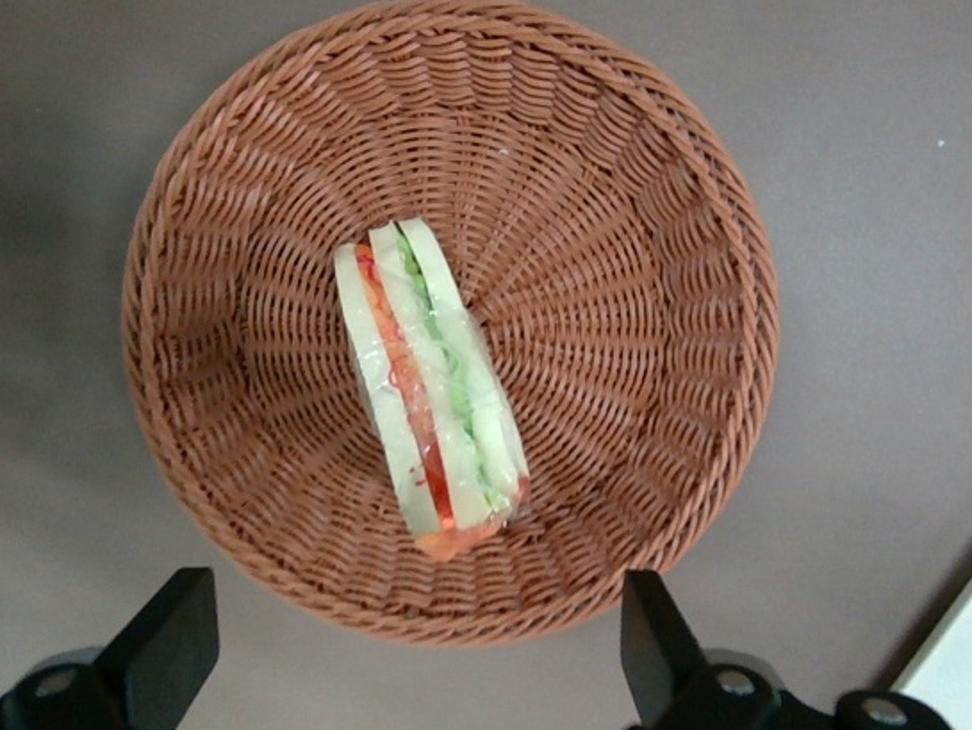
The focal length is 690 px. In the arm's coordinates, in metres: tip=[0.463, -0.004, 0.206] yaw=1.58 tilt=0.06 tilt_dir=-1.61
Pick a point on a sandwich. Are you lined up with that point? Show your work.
Sandwich: pixel (430, 388)
Spot straight below the gripper: (454, 464)
Gap right in the picture ≈ -0.011 m
Gap up in the picture ≈ 0.023 m
Picture right, in the arm's axes = (cos(yaw), sin(yaw)) = (cos(1.58), sin(1.58)) = (-0.009, 1.000)
Picture up, in the arm's axes = (-sin(yaw), cos(yaw)) = (-1.000, -0.009)
Move = gap right * picture right + gap up * picture up = -0.011 * (-0.009, 1.000) + 0.023 * (-1.000, -0.009) = (-0.023, -0.011) m
Target = tip + move = (0.463, -0.004) + (-0.023, -0.011) = (0.440, -0.015) m
Distance to move = sqrt((-0.023)^2 + (-0.011)^2) = 0.025 m
Lined up (within 0.02 m)? 0.025 >= 0.02, so no
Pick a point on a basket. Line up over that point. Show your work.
Basket: pixel (651, 277)
Spot straight below the gripper: (454, 464)
Gap right in the picture ≈ 0.090 m
Gap up in the picture ≈ 0.061 m
Picture right, in the arm's axes = (cos(yaw), sin(yaw)) = (cos(1.58), sin(1.58)) = (-0.009, 1.000)
Picture up, in the arm's axes = (-sin(yaw), cos(yaw)) = (-1.000, -0.009)
Move = gap right * picture right + gap up * picture up = 0.090 * (-0.009, 1.000) + 0.061 * (-1.000, -0.009) = (-0.062, 0.089) m
Target = tip + move = (0.463, -0.004) + (-0.062, 0.089) = (0.401, 0.085) m
Distance to move = sqrt((-0.062)^2 + 0.089^2) = 0.108 m
Lined up already (within 0.02 m)? 0.108 >= 0.02, so no
